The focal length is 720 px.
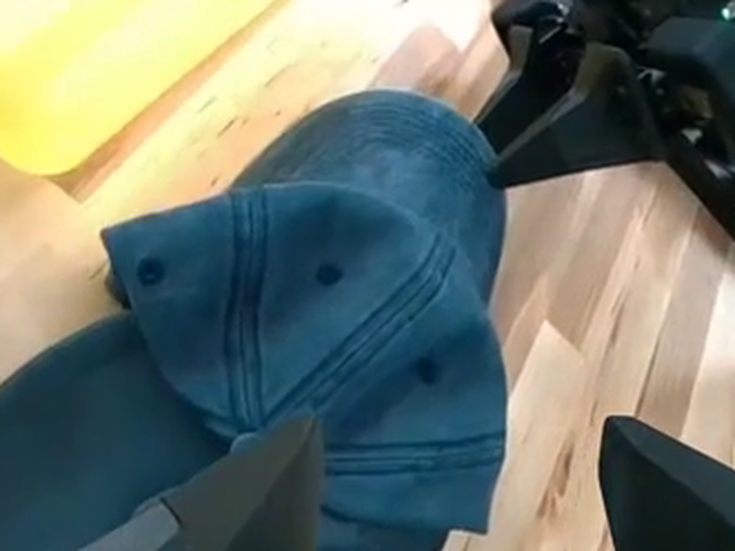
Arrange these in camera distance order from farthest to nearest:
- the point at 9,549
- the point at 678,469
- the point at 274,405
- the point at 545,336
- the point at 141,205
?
the point at 545,336, the point at 141,205, the point at 274,405, the point at 9,549, the point at 678,469

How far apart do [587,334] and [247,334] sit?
253mm

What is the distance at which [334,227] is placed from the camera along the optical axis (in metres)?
0.281

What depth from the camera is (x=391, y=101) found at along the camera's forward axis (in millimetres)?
351

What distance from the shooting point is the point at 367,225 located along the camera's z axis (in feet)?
0.932

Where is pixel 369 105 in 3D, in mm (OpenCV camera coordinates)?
(2, -80, 350)

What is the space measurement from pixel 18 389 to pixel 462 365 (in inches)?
6.55

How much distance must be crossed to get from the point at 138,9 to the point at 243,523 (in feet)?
1.082

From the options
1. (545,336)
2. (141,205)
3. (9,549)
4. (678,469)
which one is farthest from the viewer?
(545,336)

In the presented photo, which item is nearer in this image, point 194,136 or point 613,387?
point 194,136

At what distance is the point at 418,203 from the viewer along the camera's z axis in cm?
31.6

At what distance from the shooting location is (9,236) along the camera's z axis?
286 mm

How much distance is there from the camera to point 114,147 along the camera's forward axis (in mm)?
321

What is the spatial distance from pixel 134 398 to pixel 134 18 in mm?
179

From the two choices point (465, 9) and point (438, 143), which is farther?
point (465, 9)

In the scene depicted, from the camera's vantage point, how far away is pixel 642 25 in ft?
1.100

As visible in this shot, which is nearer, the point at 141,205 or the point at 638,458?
the point at 638,458

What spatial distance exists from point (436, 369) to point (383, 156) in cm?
10.3

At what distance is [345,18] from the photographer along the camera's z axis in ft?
1.378

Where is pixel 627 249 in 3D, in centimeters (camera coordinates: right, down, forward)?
(18.3, -1.8, 49.8)

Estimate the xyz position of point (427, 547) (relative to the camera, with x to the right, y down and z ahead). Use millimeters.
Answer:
(25, 115, 294)

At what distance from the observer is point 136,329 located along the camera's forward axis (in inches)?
11.25

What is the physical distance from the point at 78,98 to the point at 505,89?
0.681ft
